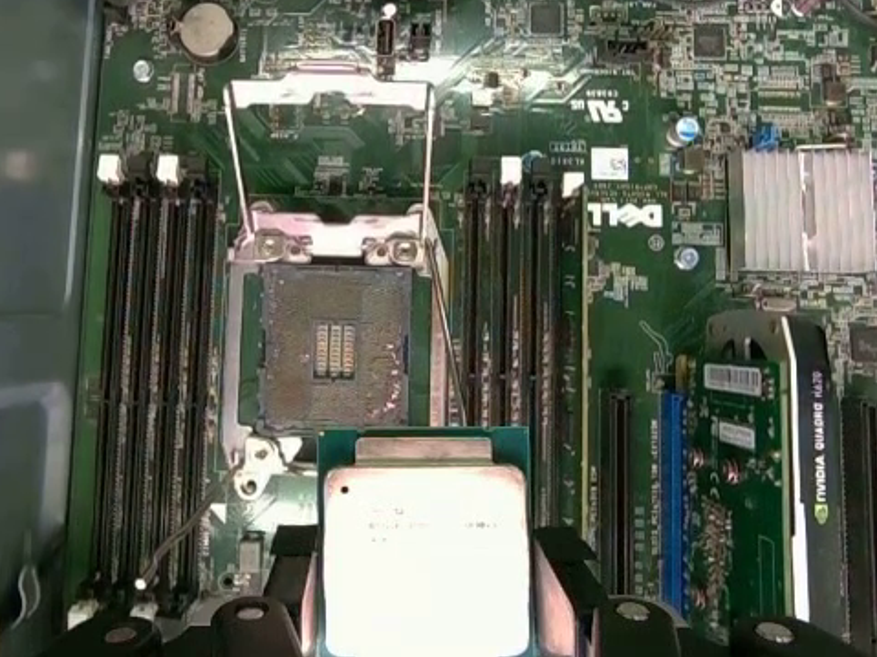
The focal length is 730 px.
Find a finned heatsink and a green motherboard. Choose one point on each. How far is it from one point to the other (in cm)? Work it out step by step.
Finned heatsink: at (801, 204), depth ≈ 24.1 cm
Green motherboard: at (601, 143), depth ≈ 25.6 cm
Offset in the image plane ≈ 6.7 cm
Depth offset = 25.6 - 24.1 = 1.5 cm
Straight-line distance = sqrt(offset in the image plane^2 + depth offset^2) = sqrt(6.7^2 + 1.5^2) = 6.9 cm
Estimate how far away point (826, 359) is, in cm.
17.9
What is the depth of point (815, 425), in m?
0.176
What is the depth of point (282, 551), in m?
0.135
